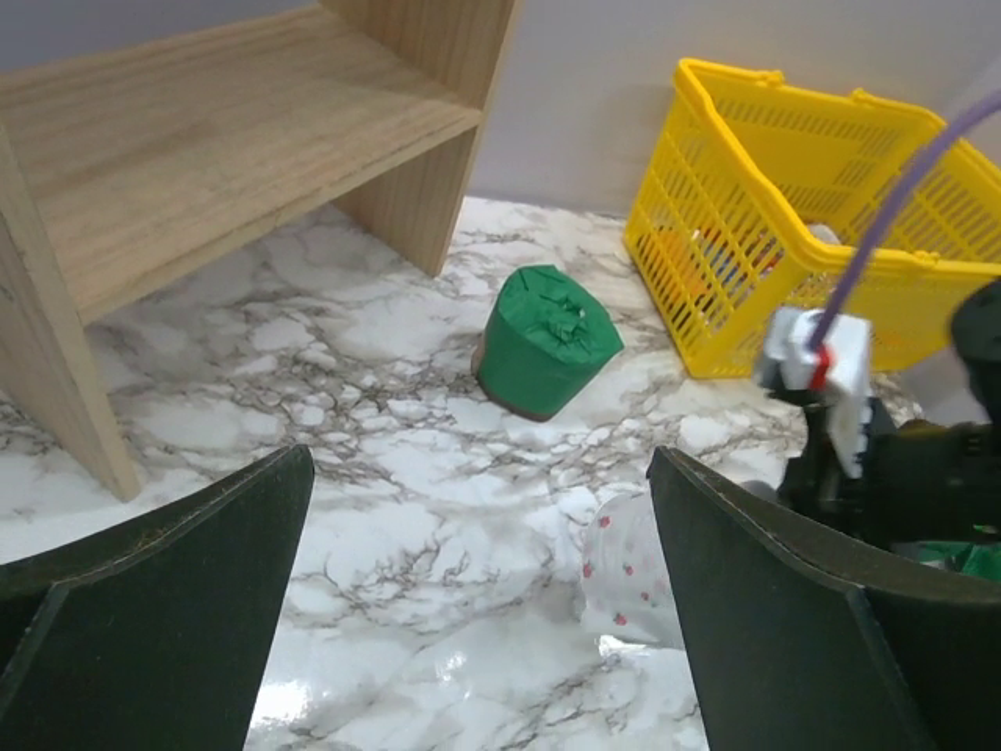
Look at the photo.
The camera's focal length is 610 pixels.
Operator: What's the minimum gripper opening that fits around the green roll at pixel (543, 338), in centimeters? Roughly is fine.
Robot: Probably around 14 cm.
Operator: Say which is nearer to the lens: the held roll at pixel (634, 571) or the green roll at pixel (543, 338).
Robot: The held roll is the nearer one.
